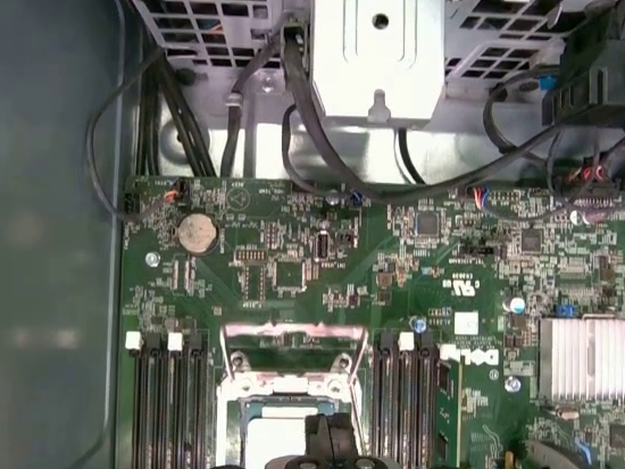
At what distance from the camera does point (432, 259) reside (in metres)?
0.247

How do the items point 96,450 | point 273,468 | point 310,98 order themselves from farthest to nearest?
1. point 96,450
2. point 310,98
3. point 273,468

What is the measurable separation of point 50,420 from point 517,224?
0.244 meters

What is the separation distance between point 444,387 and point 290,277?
0.097 metres

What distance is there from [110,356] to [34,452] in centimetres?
7.0

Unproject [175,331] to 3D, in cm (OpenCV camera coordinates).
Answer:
(-7.2, 5.1, 23.5)

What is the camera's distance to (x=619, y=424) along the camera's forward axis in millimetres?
248

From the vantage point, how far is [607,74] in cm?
17.7

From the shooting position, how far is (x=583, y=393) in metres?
0.238

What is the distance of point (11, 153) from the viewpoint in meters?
0.143

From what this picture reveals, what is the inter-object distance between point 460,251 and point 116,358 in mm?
193

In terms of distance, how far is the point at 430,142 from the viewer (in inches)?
10.40

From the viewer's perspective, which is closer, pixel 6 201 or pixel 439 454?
pixel 6 201

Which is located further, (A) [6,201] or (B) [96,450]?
(B) [96,450]

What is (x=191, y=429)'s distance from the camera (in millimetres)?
231

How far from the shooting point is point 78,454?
19.6 cm

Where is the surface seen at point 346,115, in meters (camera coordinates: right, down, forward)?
(0.012, -0.043, 0.164)

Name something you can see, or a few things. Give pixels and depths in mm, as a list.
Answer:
- cpu (277,426): 228 mm
